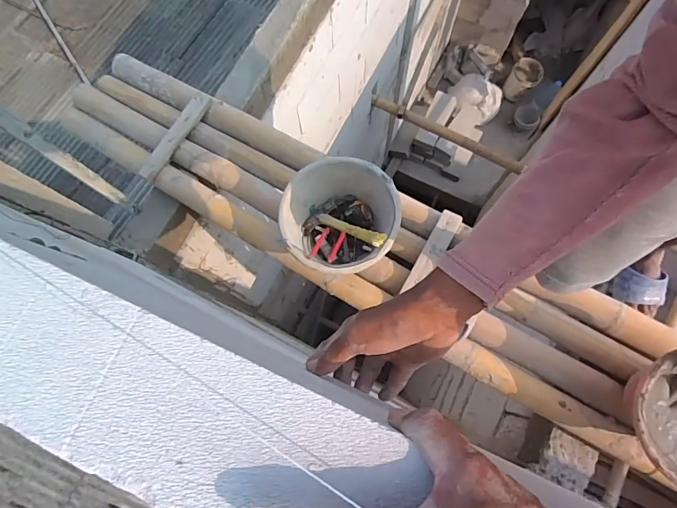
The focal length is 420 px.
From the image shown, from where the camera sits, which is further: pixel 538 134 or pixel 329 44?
pixel 538 134

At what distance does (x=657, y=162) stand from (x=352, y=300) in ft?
2.404

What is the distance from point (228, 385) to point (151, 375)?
0.164 feet

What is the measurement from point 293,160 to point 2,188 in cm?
60.3

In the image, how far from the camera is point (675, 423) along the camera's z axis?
0.743 meters

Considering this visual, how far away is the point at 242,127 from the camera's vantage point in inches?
43.43

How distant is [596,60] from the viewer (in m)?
1.954

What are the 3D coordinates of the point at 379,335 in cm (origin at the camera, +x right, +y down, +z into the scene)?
(3.4, 6.7, 34.5)

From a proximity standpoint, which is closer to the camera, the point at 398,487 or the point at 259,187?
the point at 398,487

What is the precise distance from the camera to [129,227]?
111.3cm

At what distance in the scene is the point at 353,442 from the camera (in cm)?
25.0

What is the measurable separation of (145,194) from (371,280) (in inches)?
25.93

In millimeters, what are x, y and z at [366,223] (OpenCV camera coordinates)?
(65, -72, 964)

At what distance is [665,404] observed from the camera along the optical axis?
751mm

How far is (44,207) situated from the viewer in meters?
0.820

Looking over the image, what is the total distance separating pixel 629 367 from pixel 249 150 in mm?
1009

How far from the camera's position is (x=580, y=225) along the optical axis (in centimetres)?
31.6

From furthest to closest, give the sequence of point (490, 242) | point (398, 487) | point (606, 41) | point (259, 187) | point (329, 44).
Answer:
point (606, 41), point (329, 44), point (259, 187), point (490, 242), point (398, 487)

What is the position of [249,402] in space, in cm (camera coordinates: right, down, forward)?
(-5.5, 9.2, 25.8)

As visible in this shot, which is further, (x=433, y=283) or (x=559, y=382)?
(x=559, y=382)

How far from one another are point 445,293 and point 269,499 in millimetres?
196

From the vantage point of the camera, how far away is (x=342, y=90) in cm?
185.8

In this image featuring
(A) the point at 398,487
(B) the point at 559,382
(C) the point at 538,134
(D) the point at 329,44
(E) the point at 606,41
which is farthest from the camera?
(C) the point at 538,134
